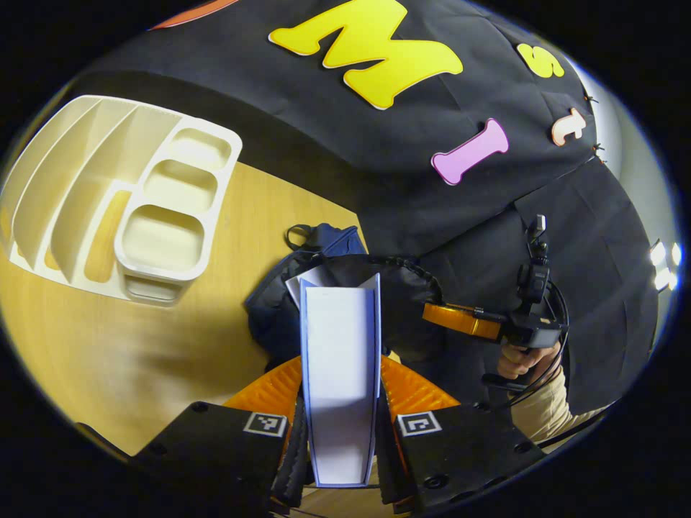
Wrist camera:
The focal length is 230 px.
Roughly how far is the spot at (286, 129) from the pale lilac book at (342, 360) in the actual scene?
Answer: 19.3 inches.
The pale lilac book at (342, 360) is how far from the camera?
Answer: 4.0 inches.
distance camera the spot at (256, 228)
Answer: 17.5 inches.
I want to know how far the spot at (150, 265) is from the camera.
Answer: 6.2 inches.
